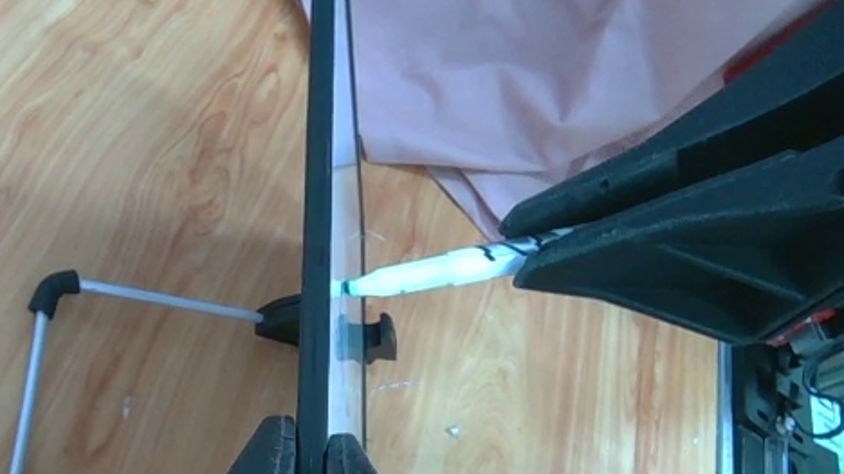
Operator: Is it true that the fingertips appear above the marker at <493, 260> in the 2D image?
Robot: No
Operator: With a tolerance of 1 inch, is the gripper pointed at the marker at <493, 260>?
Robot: No
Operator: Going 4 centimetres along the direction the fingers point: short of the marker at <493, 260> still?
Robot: Yes
